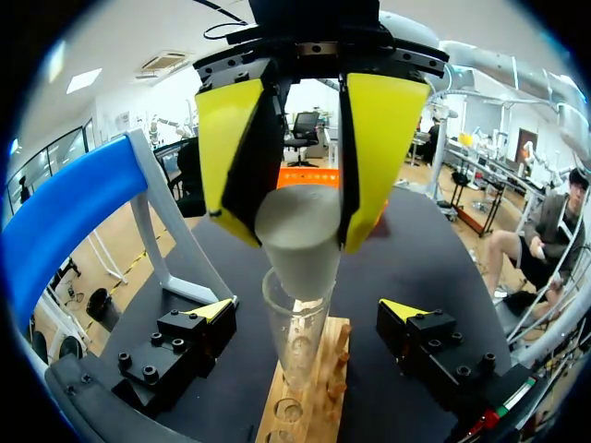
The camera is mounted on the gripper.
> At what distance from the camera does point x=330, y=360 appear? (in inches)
I'd say 7.6 in.
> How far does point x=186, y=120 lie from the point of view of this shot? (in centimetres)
Its depth is about 222.5 cm.
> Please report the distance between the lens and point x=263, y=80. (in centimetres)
Looks like 7.0 cm.
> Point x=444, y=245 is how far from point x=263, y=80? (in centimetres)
Just about 47.6 cm.
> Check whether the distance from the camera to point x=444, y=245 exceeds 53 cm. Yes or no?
no
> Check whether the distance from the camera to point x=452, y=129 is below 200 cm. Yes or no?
no
